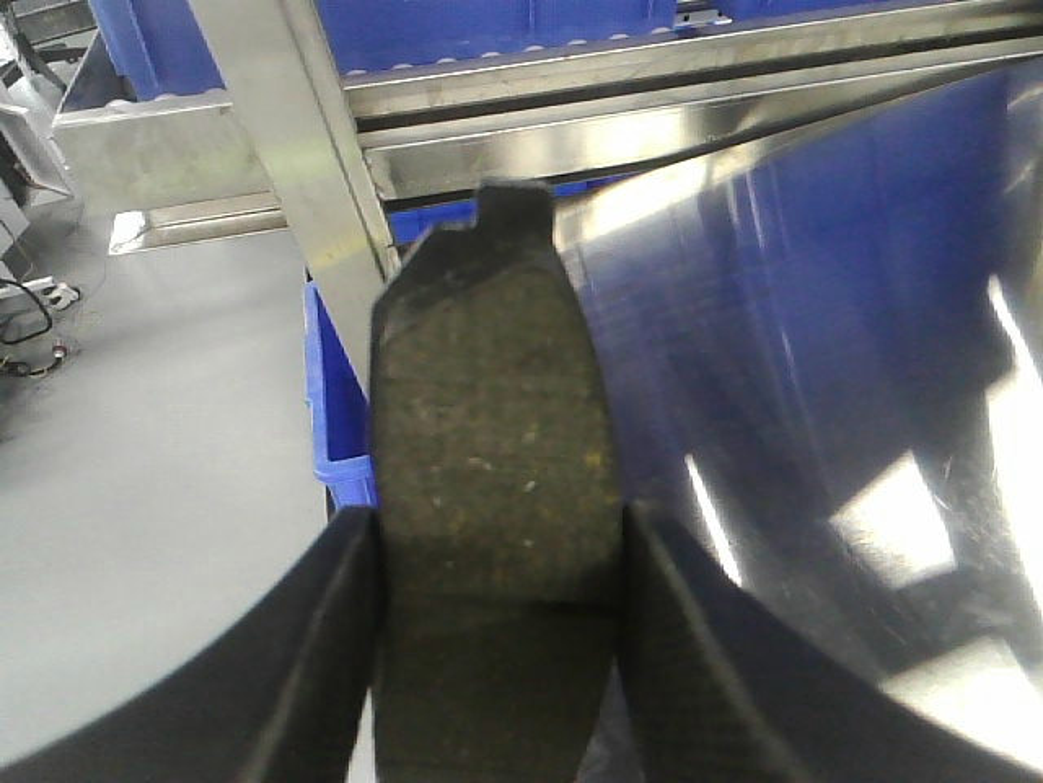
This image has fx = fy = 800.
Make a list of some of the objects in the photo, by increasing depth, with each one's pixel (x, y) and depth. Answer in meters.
- metal shelf frame: [308, 149]; 0.518 m
- blue plastic bin: [339, 406]; 0.924 m

